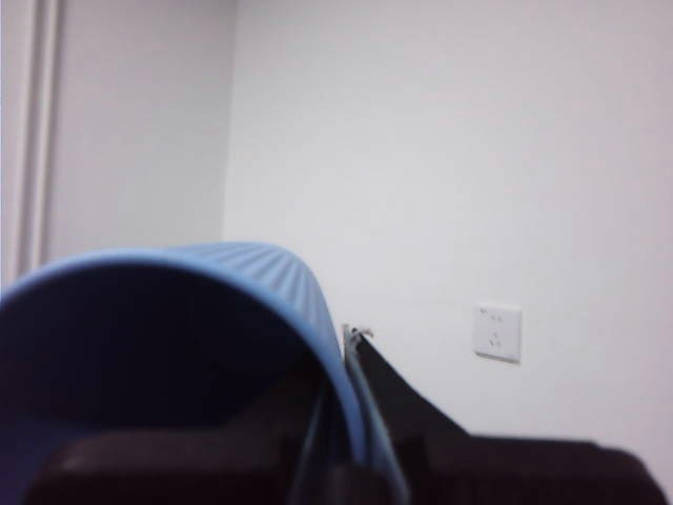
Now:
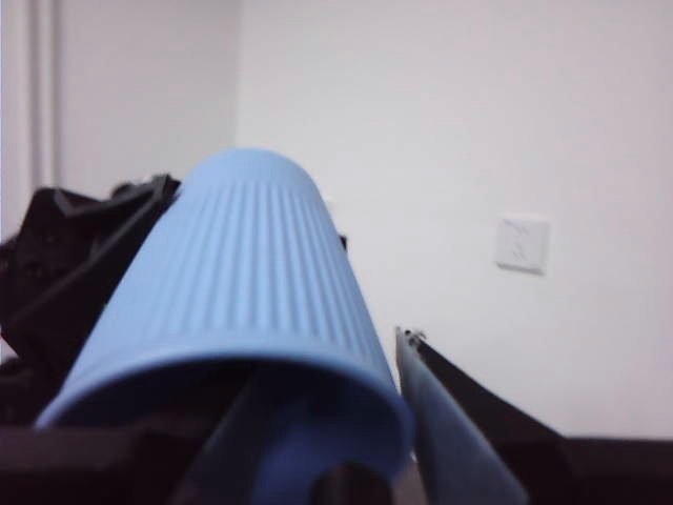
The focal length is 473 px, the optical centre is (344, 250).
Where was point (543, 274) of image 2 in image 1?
[518, 363]
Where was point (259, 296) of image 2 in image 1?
moved
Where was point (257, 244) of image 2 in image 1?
moved
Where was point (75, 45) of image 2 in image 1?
[74, 137]
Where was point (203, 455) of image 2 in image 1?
on the gripper
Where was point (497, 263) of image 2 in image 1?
[475, 351]
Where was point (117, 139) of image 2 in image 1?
[107, 224]
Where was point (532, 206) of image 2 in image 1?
[505, 297]
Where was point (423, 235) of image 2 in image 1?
[403, 321]
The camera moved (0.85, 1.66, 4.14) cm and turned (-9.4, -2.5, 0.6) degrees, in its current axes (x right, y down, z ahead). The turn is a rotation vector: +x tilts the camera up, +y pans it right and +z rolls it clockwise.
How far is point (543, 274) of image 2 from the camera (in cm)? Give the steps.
Same point in image 1: (518, 363)
Lens distortion: small
With the camera's turn undone = (518, 363) rotated by (9.4, 2.5, -0.6) degrees = (538, 283)
Disparity in y = 283 − 274 = 9 px, too small to triangulate
Estimated depth ≈ 81.6 cm
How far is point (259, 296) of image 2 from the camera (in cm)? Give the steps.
Same point in image 1: it moved, so can't triangulate
Estimated depth ≈ 8.8 cm
